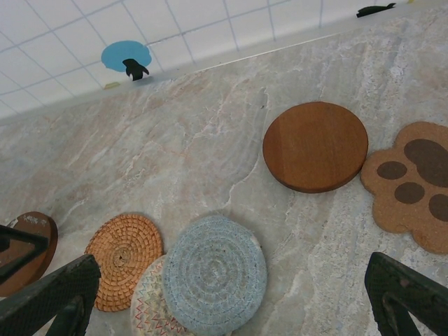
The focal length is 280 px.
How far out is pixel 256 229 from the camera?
280 millimetres

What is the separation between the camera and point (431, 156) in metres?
0.253

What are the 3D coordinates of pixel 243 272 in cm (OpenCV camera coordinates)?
(1.5, 9.6, 25.2)

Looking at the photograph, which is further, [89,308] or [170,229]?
[170,229]

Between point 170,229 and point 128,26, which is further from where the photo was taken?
point 128,26

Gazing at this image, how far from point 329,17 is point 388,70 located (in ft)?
0.468

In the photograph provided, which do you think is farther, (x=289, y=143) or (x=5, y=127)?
(x=5, y=127)

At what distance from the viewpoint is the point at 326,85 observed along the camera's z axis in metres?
0.337

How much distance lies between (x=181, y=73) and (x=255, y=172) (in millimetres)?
248

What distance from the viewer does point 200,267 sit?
0.266 m

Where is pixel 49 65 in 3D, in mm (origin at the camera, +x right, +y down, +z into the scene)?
(-314, -181, 480)

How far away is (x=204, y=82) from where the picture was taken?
0.411 m

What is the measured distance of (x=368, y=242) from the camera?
24.2 cm

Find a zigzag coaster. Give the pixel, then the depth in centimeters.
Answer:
(156, 309), 26.6 centimeters

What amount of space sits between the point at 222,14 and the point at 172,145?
0.683ft

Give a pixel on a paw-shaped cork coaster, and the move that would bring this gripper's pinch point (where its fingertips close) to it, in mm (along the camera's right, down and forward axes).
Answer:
(412, 183), offset (168, -21, 153)

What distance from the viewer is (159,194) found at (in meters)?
0.341

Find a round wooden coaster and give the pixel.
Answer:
(315, 146)

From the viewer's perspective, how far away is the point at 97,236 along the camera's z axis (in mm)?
334

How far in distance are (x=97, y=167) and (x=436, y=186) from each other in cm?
40.9

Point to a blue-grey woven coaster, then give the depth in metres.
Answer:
[215, 273], 0.259 metres
